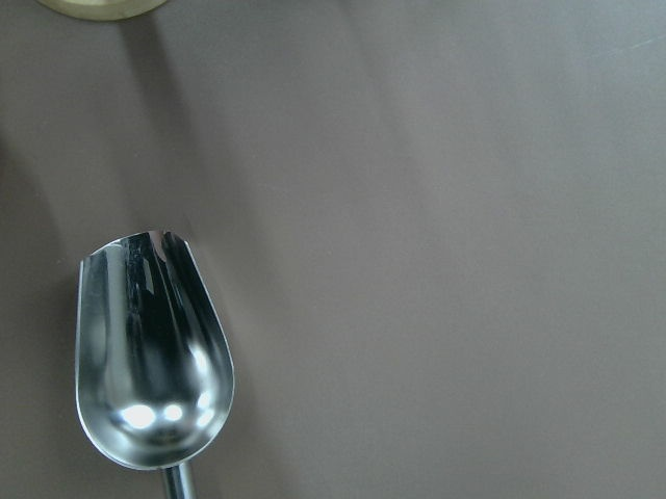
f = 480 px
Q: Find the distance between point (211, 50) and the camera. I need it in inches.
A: 13.1
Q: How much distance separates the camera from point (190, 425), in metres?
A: 0.305
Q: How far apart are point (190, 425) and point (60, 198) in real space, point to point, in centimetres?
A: 17.7
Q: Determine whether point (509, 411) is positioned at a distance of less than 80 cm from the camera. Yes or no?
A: Yes.
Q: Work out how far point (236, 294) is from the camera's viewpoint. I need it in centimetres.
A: 33.8
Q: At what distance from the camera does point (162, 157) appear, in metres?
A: 0.331
